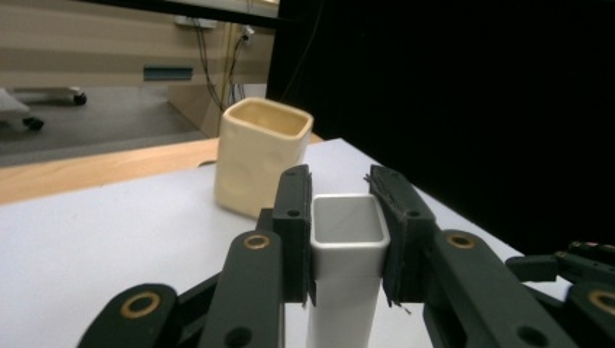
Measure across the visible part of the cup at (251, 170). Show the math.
Physical size ≈ 12.9 cm
Opposite edges: (237, 212), (274, 102)
Size in pixels = √((274 - 237)² + (212 - 102)²) = 116 px
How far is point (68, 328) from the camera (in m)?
0.21
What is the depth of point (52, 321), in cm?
21.4
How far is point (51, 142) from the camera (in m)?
1.35
